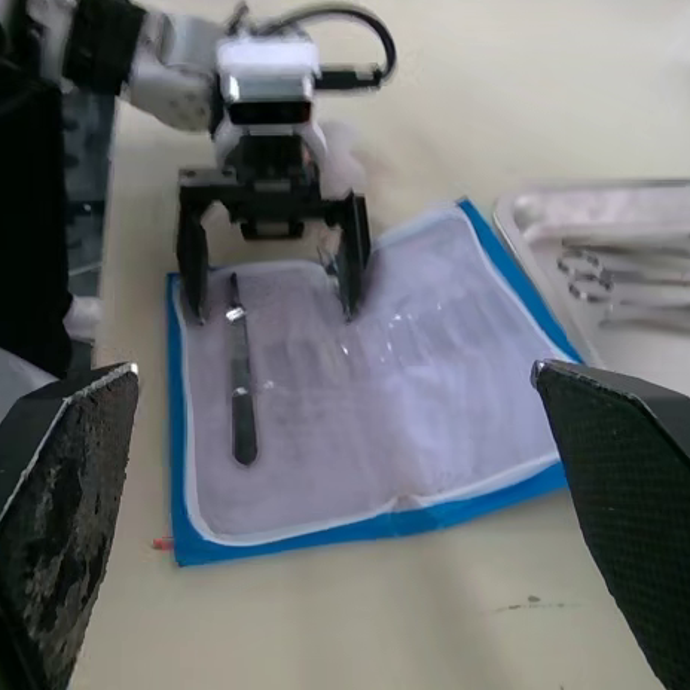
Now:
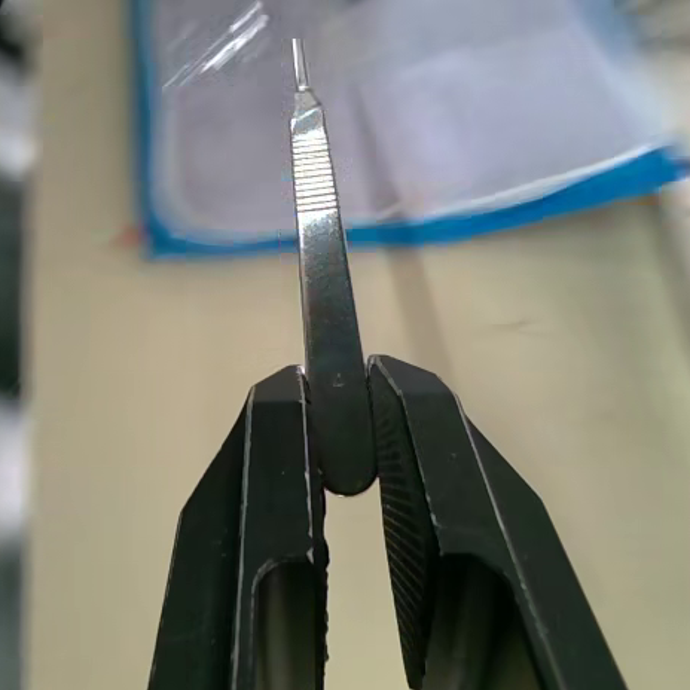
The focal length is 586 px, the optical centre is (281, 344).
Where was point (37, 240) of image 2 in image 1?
hidden
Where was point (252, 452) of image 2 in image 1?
on the gripper
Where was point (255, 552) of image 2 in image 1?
on the gripper
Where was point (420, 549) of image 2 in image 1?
on the gripper
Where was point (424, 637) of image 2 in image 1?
on the gripper
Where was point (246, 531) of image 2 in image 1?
on the gripper
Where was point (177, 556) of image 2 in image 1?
on the gripper
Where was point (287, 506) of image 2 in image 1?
on the gripper
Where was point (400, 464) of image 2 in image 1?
on the gripper
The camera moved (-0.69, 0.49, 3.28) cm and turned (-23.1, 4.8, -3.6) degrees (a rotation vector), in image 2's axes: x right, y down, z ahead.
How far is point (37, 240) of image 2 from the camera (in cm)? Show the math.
In image 1: hidden, so can't triangulate
Depth by eye ≈ 19.7 cm
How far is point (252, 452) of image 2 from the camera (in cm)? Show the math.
In image 1: it moves with the camera, so can't triangulate
Depth by eye ≈ 7.0 cm
